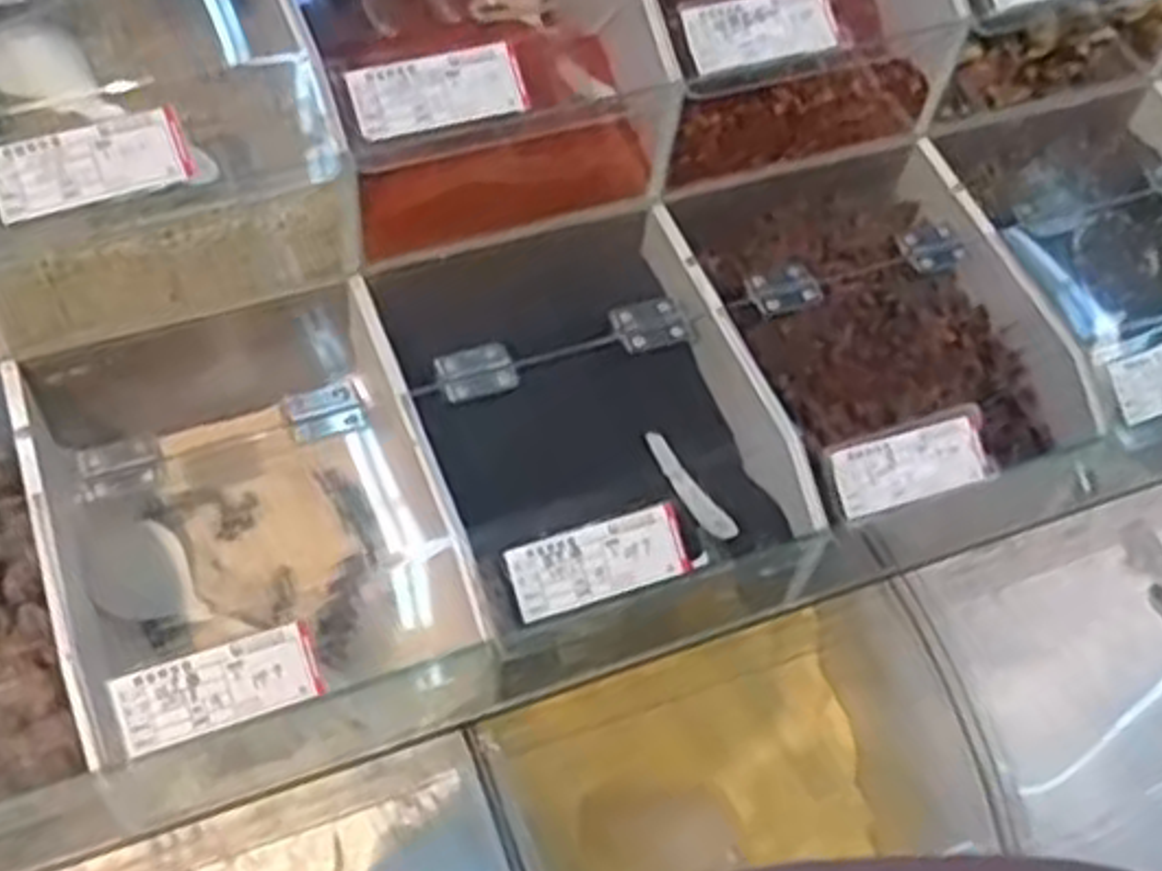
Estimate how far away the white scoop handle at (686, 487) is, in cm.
75.4
